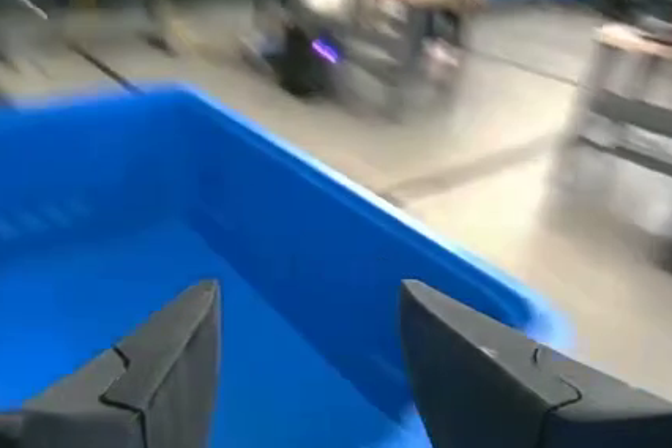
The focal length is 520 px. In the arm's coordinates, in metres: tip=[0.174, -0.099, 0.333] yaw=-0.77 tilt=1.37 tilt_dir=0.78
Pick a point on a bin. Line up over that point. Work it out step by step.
Bin: at (306, 303)
Going straight down, the gripper lands: below the image
Gap right in the image: about 0.050 m
Gap up in the image: about 0.332 m
Image right, in the arm's axes = (cos(yaw), sin(yaw)) = (cos(-0.77), sin(-0.77)) = (0.718, -0.696)
Image up, in the arm's axes = (-sin(yaw), cos(yaw)) = (0.696, 0.718)
Move = gap right * image right + gap up * image up = 0.050 * (0.718, -0.696) + 0.332 * (0.696, 0.718) = (0.267, 0.204) m
New position = tip + move = (0.174, -0.099) + (0.267, 0.204) = (0.441, 0.105) m
Length of the move = sqrt(0.267^2 + 0.204^2) = 0.336 m
Lined up already (within 0.02 m)? 0.336 >= 0.02, so no
